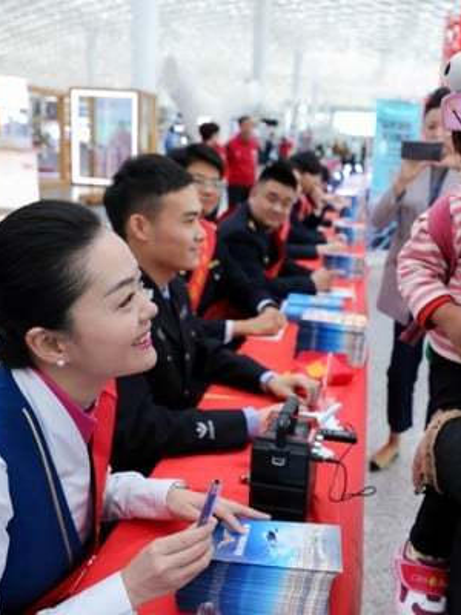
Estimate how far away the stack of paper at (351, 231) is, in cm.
554.5
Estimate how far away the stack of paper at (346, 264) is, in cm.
389.6
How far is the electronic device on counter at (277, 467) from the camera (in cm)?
111.4
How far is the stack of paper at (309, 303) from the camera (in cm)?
269.7
